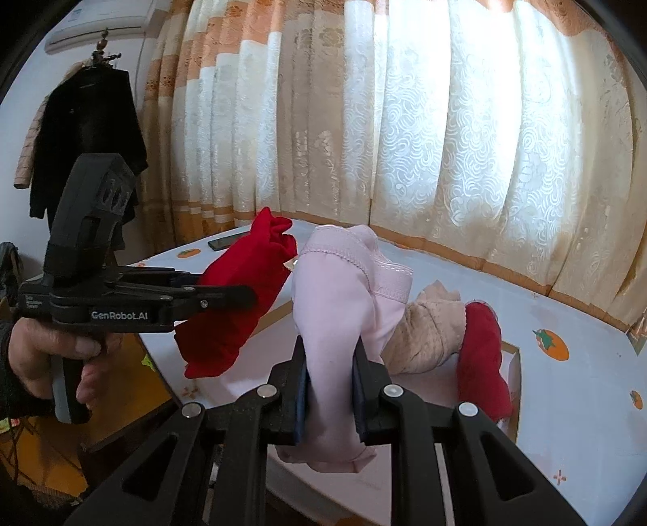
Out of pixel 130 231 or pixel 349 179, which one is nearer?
pixel 349 179

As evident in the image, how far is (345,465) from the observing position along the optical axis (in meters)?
0.09

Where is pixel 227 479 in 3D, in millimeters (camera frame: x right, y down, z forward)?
(-23, 47, 40)

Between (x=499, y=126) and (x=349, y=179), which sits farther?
(x=349, y=179)

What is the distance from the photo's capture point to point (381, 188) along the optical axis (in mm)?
618

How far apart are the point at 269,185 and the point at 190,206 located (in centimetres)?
61.9

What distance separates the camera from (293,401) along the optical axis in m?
0.07

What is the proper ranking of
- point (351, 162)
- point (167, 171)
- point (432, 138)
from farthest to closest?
1. point (167, 171)
2. point (351, 162)
3. point (432, 138)

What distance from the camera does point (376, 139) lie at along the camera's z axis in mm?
563

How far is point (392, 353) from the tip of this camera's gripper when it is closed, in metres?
0.13

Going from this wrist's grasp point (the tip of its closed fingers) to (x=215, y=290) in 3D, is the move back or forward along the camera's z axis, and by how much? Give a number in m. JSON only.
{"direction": "forward", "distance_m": 0.042}

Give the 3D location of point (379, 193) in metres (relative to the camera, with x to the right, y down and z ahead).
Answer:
(0.143, -0.227, 0.629)

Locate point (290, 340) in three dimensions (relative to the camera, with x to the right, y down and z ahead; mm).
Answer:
(-42, 74, 289)

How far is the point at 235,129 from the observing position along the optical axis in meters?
0.74

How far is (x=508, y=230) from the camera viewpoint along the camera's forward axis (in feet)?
1.52

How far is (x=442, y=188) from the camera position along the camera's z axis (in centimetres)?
52.5

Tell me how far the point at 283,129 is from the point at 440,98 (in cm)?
48.5

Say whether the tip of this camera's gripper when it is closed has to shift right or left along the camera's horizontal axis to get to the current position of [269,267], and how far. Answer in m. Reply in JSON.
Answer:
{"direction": "left", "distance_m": 0.048}

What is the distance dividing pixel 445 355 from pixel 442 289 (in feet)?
0.28

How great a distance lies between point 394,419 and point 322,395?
0.03 meters

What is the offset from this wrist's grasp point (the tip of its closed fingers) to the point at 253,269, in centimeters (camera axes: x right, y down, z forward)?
(-6.0, -4.3, 6.5)

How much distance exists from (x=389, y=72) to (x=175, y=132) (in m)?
1.17

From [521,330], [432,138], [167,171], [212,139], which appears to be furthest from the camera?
[167,171]

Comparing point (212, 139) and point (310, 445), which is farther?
point (212, 139)

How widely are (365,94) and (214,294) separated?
2.070 feet

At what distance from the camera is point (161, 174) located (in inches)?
45.60

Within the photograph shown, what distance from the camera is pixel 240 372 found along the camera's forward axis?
236mm
